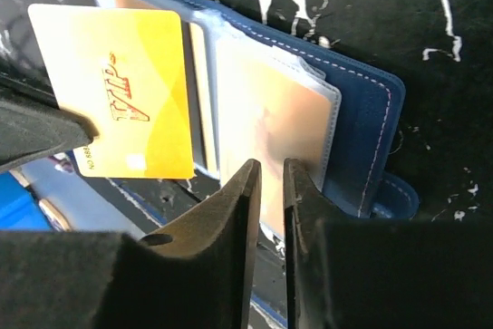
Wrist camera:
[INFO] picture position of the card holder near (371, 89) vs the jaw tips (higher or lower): Higher.
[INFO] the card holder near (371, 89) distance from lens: 12.2cm.
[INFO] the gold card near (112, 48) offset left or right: 6.1cm to the left.
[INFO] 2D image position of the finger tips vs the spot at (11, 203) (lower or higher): Higher.
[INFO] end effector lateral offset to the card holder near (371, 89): 3.3cm to the right.
